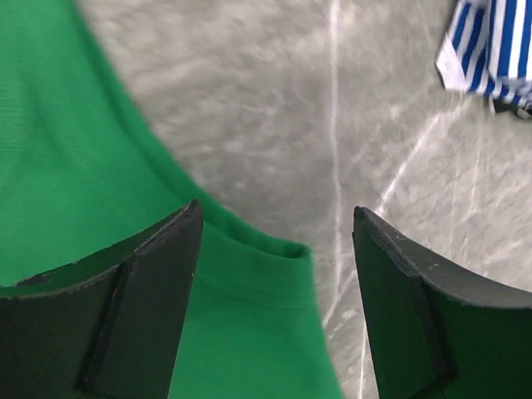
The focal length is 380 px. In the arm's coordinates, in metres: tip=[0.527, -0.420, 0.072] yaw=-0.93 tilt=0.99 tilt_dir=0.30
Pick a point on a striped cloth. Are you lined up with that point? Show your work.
Striped cloth: pixel (522, 47)
Going straight down, the gripper lands at: (240, 205)
Gap right in the picture: about 0.125 m
Gap up in the picture: about 0.082 m
Picture right, in the arm's axes = (cos(yaw), sin(yaw)) = (cos(-0.93), sin(-0.93)) = (0.598, -0.802)
Picture up, in the arm's axes = (-sin(yaw), cos(yaw)) = (0.802, 0.598)
Move = gap right * picture right + gap up * picture up = 0.125 * (0.598, -0.802) + 0.082 * (0.802, 0.598) = (0.141, -0.051) m
New position = tip + move = (0.527, -0.420) + (0.141, -0.051) = (0.668, -0.471) m
Distance to move = sqrt(0.141^2 + (-0.051)^2) = 0.150 m
Lined up (within 0.02 m)? 0.150 >= 0.02, so no
